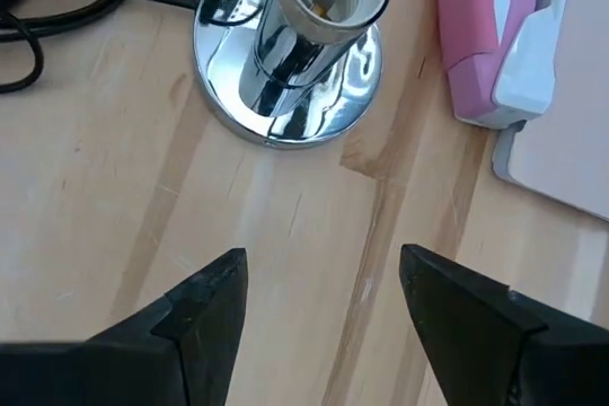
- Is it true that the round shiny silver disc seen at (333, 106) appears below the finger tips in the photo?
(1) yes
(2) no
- (2) no
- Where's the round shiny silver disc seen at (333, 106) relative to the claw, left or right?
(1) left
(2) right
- (2) right
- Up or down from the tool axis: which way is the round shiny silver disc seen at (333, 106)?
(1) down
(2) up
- (2) up
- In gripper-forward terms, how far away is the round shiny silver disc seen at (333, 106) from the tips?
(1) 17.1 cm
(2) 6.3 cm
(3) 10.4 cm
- (3) 10.4 cm
